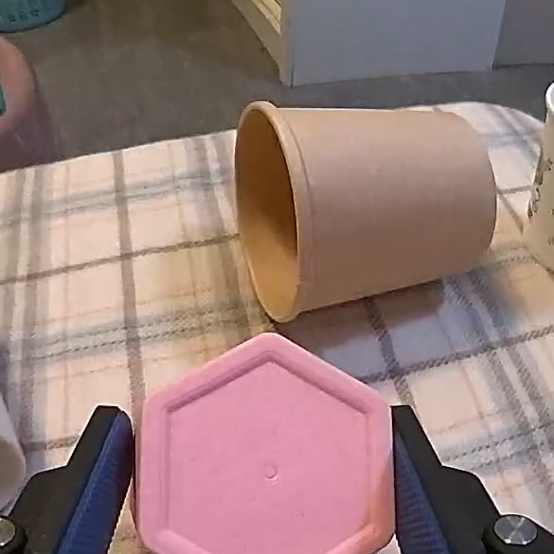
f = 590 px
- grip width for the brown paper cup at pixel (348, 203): 7.1 cm
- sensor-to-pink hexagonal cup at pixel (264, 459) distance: 10.0 cm
